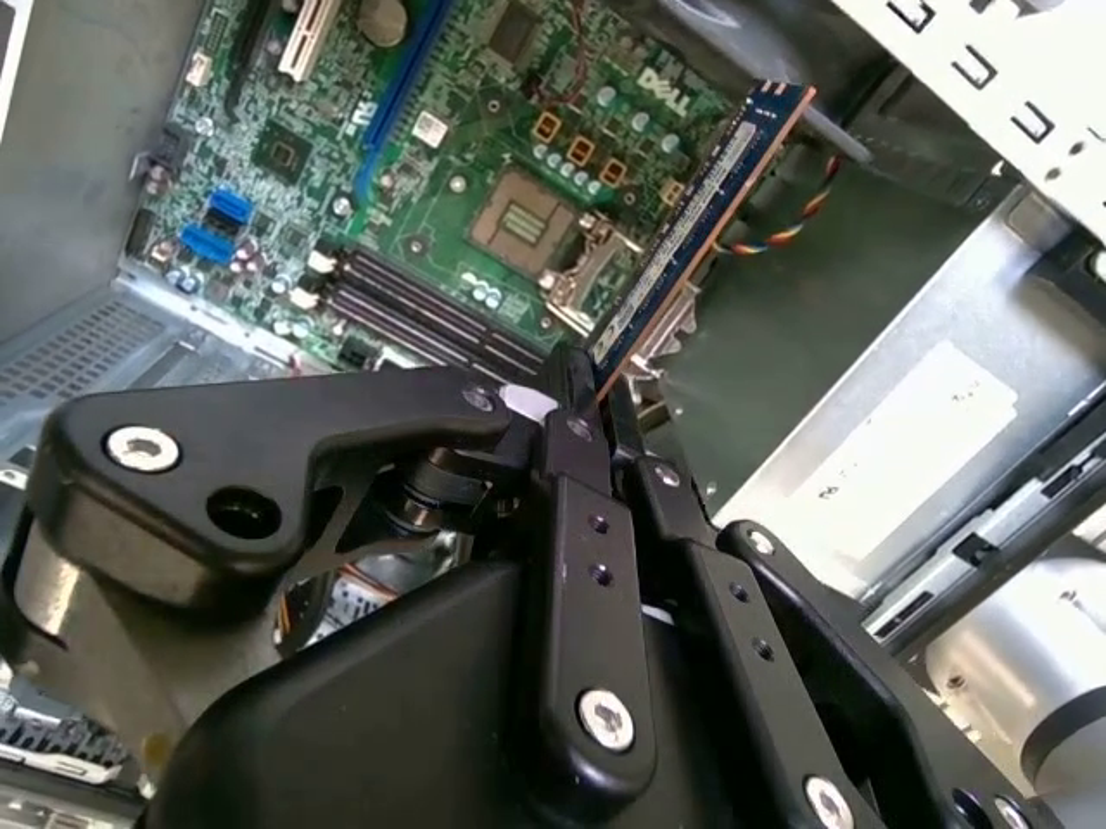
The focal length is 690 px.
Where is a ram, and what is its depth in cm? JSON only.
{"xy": [700, 215], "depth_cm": 13.8}
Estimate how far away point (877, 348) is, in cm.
21.4
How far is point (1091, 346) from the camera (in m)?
0.215
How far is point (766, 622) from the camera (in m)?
0.088
